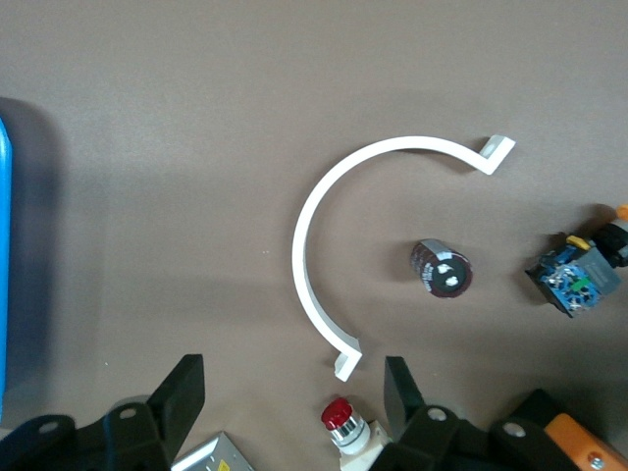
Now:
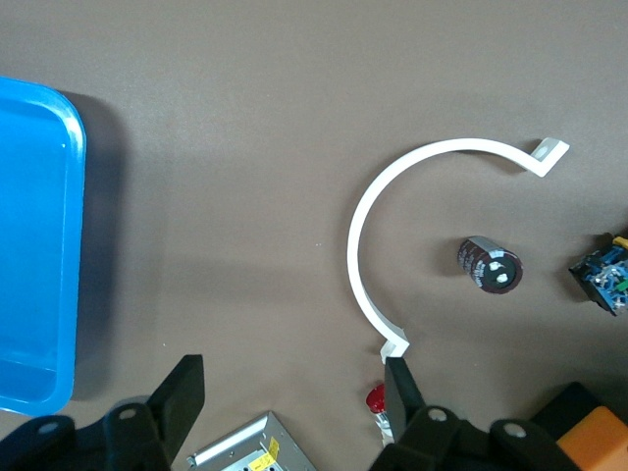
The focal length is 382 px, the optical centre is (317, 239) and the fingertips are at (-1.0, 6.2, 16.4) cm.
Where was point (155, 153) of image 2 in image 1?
[90, 159]
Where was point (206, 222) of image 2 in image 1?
[147, 231]
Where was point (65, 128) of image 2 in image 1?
out of view
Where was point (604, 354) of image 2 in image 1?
[565, 359]
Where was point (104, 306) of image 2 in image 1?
[40, 324]
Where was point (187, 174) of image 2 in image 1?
[125, 180]
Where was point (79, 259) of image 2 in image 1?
[8, 274]
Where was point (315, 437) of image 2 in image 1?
[270, 457]
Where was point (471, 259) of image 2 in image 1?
[420, 262]
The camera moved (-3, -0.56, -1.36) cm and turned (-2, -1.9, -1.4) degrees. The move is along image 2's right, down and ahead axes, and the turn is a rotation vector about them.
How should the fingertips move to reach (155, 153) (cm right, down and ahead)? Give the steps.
In image 1: (90, 159)
Lens distortion: small
With the camera's turn undone = (90, 159) rotated by (2, 1.9, 1.4) degrees = (107, 141)
Parallax in x = 107 - 155 = -48 px
Pixels from centre = 107 - 317 = -210 px
Depth = (focal length * move right - pixels from centre * move ahead) / parallax = (382 * (-3) - (-210) * (-1.36)) / (-48) = (-1146 - 285.6) / (-48) = -1431.6 / (-48) = 29.8 cm
Right of the camera = (x - centre x) * depth / focal length = (155 - 317) * 29.8 / 382 = -12.6 cm
Down from the camera = (y - centre y) * depth / focal length = (153 - 239) * 29.8 / 382 = -6.7 cm
Offset = (right, down, depth) - fingertips = (-12.6, -6.7, 29.8) - (-1.0, 6.2, 16.4) = (-11.6, -12.9, 13.4) cm
Would the fingertips close on that exact spot? no
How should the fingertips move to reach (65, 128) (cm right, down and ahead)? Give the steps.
In image 1: out of view, so can't triangulate
Depth: about 26.0 cm
Right of the camera: about -17.4 cm
Down from the camera: about -7.7 cm
Offset = (right, down, depth) - fingertips = (-17.4, -7.7, 26.0) - (-1.0, 6.2, 16.4) = (-16.4, -13.9, 9.6) cm
Would the fingertips close on that exact spot? no
